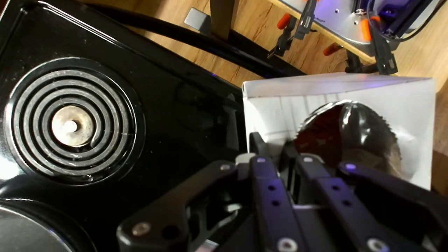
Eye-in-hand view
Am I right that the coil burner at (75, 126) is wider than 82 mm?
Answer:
Yes.
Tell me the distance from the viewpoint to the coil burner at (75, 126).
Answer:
~13.7 in.
